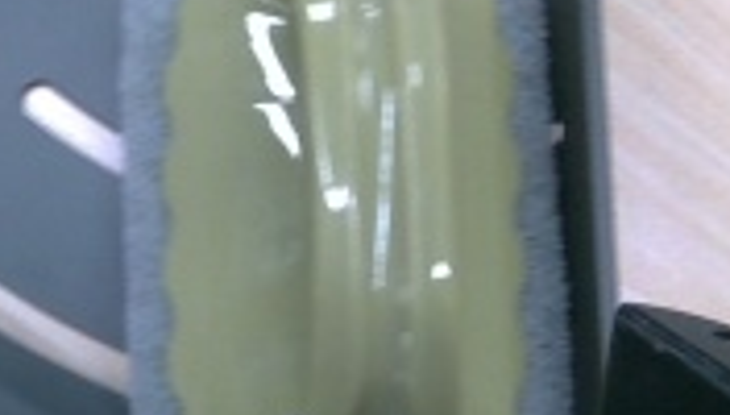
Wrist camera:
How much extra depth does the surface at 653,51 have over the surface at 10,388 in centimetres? My estimate is 3.8 cm.
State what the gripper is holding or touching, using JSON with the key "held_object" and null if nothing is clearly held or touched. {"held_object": null}
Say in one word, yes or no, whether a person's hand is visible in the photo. No
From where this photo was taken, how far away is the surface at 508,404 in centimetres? Roughly 15.7 cm from the viewpoint.
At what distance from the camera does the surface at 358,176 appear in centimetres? 14.4 cm or so.
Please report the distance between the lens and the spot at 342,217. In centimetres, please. It's 14.2 cm away.
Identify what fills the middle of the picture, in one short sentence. It is a shiny, translucent yellowish-green item with a grey, rough-textured border on its left and right sides.
